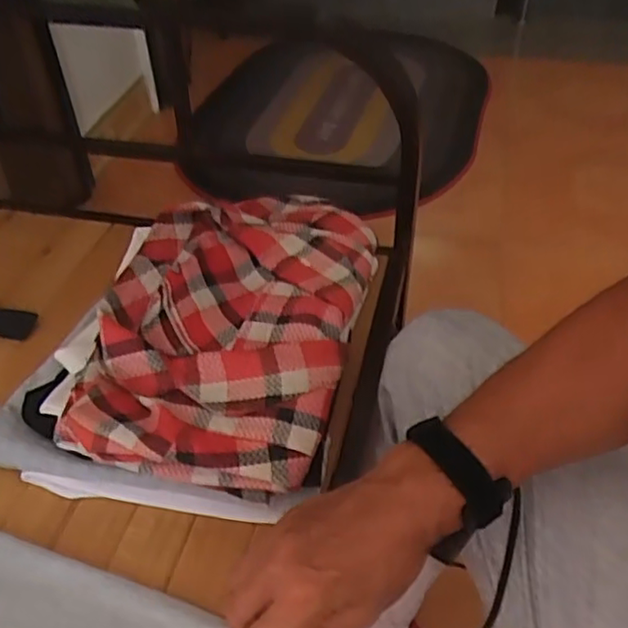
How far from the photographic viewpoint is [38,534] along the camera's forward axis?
1.667 ft

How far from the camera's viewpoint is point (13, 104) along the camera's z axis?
1251mm

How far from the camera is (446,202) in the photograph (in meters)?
1.553

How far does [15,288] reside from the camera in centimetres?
73.0

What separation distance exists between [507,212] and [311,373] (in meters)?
1.174

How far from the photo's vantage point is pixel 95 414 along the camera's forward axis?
480mm

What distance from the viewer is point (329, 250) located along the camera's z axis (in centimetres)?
61.9

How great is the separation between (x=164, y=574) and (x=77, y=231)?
0.458 metres

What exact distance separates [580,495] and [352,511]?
0.563 feet

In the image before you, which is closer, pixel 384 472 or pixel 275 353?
pixel 384 472

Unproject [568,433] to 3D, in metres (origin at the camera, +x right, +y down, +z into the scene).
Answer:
(0.152, 0.072, 0.384)

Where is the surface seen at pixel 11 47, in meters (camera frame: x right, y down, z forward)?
(-0.530, -0.469, 1.127)

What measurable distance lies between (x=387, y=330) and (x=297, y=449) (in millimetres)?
269

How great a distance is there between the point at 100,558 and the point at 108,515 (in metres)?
0.034

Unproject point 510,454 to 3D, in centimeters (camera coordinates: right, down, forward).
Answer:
(11.6, 8.3, 37.8)

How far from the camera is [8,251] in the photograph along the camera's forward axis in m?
0.755

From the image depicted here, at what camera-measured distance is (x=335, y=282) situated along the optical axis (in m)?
0.582

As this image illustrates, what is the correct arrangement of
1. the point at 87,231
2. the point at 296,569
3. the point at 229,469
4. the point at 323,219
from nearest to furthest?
1. the point at 296,569
2. the point at 229,469
3. the point at 323,219
4. the point at 87,231

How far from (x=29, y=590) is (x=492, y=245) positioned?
1.200 metres

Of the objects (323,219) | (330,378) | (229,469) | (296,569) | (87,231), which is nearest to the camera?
(296,569)

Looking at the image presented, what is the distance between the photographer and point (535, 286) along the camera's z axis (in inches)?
54.86

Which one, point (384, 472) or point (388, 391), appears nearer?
point (384, 472)

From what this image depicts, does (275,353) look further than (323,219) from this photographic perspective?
No
